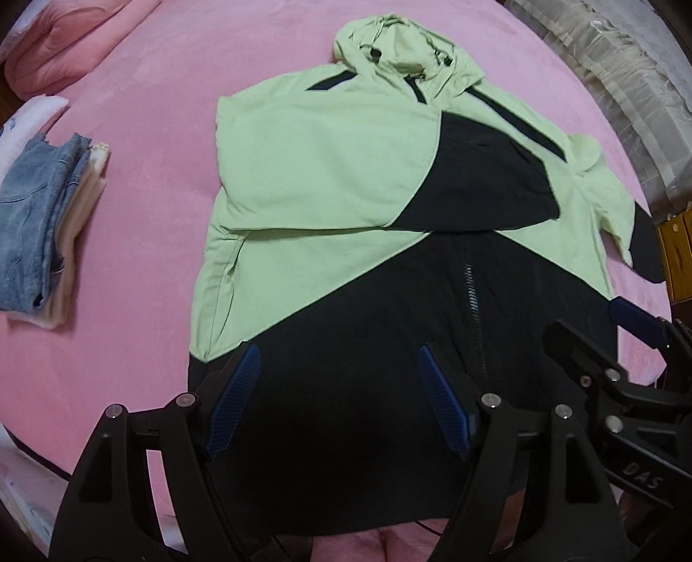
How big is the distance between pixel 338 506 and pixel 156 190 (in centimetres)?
40.4

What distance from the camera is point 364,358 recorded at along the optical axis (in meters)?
0.23

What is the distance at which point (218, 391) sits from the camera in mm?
75

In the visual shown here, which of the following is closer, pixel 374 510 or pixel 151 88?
pixel 374 510

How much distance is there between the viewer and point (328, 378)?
22.5cm

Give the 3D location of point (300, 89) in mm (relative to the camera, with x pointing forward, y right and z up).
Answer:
(304, -61, 263)

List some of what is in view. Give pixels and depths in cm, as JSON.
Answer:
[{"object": "pink bedspread", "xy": [148, 124], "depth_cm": 28.7}, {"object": "green-and-black hooded jacket", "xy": [347, 177], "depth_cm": 26.9}]

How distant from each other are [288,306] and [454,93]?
39.3cm

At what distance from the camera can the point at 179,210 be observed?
262mm

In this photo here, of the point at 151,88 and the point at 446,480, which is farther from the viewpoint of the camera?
the point at 151,88

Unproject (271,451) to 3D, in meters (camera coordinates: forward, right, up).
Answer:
(0.205, -0.066, -0.154)

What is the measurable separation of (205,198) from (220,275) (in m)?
0.10

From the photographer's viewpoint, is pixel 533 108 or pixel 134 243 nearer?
pixel 134 243

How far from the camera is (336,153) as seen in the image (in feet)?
0.90

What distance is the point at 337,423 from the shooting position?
21.6cm

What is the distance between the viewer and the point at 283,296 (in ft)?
0.79

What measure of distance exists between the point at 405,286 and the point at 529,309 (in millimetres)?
150

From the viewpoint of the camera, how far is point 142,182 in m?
0.27
